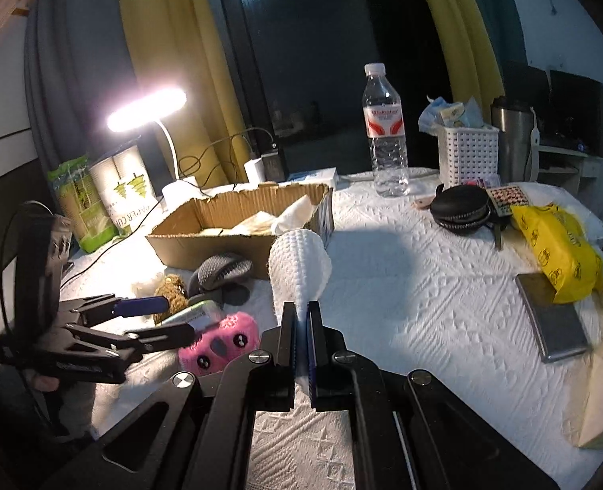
> Estimate depth: the white paper towel @ (299, 266).
13.4 centimeters.
> Tell me the distance from the viewpoint to point (313, 109).
78.1 centimeters.
> Give the depth of point (238, 287) relative to the camera.
26.9 centimeters.
> Say whether point (202, 319) is located less than 10 centimeters from the camera that shot this. (yes/no)
No.
> How far into the scene is point (373, 357), counting from the camera?
17.4 centimeters.
> How far off is point (238, 287) from the white paper towel @ (299, 266)?
15.6 centimeters.
> How far does the camera sit from point (280, 246)?
15.4 centimeters.
> Determine whether point (495, 275) is located at a distance greater than 30 centimeters from the camera. (yes/no)
No.
